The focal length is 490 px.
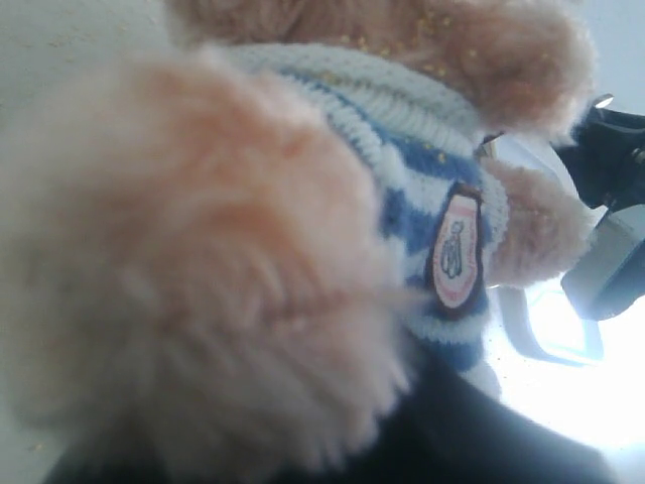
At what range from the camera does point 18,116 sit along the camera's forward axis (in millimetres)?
225

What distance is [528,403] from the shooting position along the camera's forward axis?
0.455m

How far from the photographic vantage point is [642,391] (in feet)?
2.221

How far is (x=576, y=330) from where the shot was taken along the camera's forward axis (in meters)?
0.589

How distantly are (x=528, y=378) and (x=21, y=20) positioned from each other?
18.78 inches

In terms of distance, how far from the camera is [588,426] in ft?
1.713

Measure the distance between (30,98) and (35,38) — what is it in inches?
1.36

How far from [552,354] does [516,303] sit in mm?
70

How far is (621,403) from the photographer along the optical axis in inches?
23.95

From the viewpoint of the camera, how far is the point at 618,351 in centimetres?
66.8

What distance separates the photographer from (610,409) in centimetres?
57.7

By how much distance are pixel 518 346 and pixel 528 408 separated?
0.185 ft

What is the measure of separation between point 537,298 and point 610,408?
0.167 m

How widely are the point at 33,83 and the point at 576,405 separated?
554 millimetres

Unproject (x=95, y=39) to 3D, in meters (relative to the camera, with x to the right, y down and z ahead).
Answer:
(-0.120, -0.095, 0.266)

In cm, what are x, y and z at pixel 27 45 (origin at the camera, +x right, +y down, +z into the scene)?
(-14.0, -8.3, 23.9)

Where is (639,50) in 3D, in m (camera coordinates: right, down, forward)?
(0.552, -0.292, 0.867)

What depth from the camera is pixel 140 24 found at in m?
0.290
